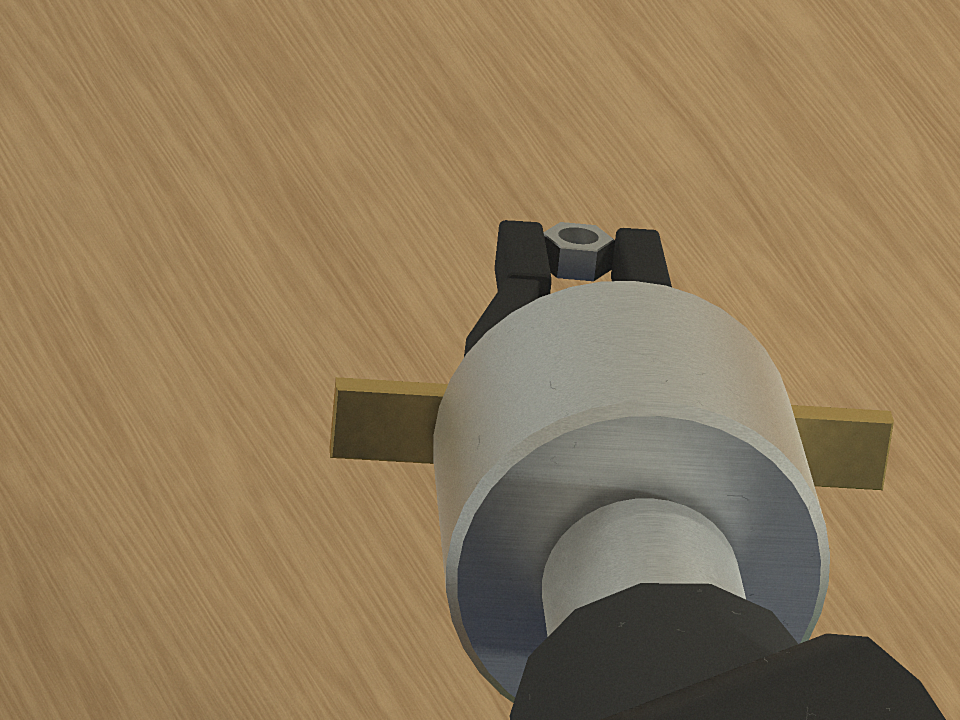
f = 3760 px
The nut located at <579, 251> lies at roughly 0.93 m from the camera.
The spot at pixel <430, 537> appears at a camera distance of 2.43 m.
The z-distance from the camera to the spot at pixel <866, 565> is 2.44 m.
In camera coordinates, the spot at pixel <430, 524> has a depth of 2.44 m.
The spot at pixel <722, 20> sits 2.74 m from the camera.
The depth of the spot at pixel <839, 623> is 2.41 m.
